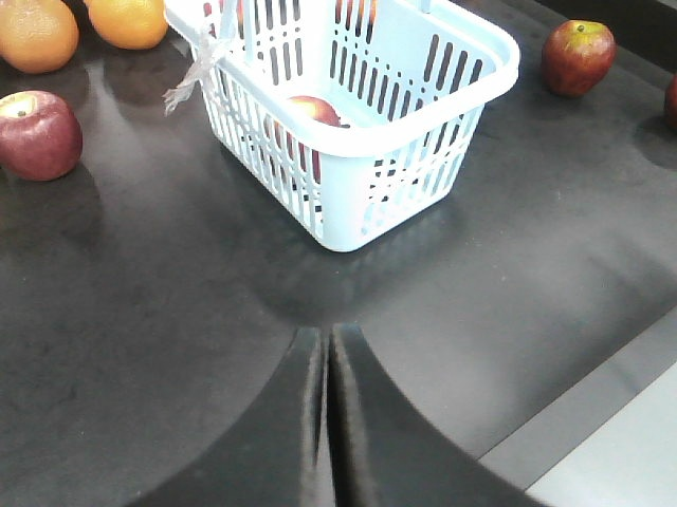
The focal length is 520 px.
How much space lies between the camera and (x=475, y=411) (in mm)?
363

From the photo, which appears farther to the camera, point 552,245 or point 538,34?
point 538,34

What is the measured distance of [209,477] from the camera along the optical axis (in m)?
0.062

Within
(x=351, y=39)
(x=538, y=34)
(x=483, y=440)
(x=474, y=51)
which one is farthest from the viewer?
(x=538, y=34)

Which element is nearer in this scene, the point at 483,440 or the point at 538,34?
the point at 483,440

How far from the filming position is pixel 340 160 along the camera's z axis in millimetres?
348

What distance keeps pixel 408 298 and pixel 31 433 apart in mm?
284

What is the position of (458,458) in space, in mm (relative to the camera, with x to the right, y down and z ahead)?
(18, 30, 68)

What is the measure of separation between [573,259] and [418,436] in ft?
1.417

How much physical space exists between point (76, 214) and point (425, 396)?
1.125 feet

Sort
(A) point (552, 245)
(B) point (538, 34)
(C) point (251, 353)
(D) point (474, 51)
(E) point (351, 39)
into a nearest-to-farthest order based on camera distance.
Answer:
1. (C) point (251, 353)
2. (D) point (474, 51)
3. (A) point (552, 245)
4. (E) point (351, 39)
5. (B) point (538, 34)

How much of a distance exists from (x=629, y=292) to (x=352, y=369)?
1.378 ft

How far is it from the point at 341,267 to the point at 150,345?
163mm

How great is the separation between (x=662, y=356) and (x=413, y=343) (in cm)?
18.3

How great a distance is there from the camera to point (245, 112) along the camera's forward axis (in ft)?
1.415

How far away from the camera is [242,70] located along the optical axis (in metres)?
0.369

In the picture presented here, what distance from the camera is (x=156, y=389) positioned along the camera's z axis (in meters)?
0.369

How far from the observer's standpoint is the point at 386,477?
6.3 cm

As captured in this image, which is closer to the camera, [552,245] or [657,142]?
[552,245]

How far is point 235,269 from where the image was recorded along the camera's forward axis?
0.440 metres

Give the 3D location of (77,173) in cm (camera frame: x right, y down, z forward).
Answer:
(-24.0, -5.7, 51.5)

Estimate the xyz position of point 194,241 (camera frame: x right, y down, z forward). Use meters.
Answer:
(-0.113, 0.009, 0.460)

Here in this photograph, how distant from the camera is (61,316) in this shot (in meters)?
0.407
